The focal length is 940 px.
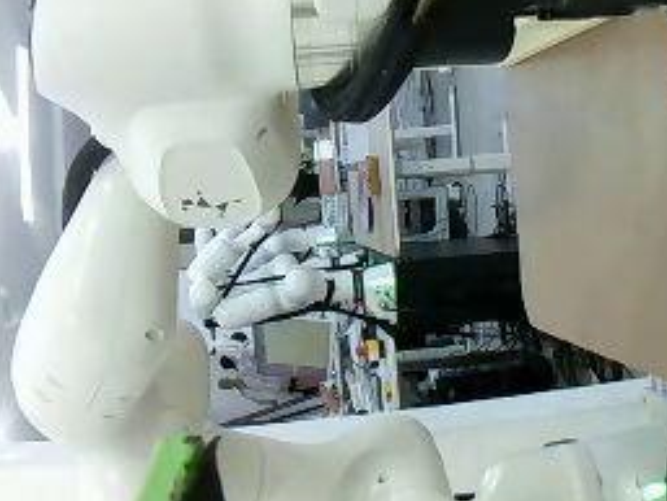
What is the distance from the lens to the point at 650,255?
0.794m

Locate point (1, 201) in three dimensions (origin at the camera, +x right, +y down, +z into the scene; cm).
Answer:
(-159.5, -21.1, 428.8)

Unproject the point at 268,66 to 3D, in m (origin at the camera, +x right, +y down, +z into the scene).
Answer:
(-0.031, -0.084, 0.423)

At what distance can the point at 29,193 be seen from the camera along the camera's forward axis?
466.0 centimetres

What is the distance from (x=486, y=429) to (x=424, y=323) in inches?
52.43

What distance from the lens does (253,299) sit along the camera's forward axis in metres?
3.245

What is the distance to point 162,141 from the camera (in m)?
0.444

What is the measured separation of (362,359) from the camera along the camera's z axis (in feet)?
10.604

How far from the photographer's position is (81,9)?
410 millimetres

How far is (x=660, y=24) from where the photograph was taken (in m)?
0.728

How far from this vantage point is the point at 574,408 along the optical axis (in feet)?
6.417

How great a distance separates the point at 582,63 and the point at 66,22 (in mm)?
631

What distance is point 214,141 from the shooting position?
44.2cm

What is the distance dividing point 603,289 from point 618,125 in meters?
0.173

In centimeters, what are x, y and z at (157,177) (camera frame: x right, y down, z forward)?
(-8.8, -3.5, 45.7)
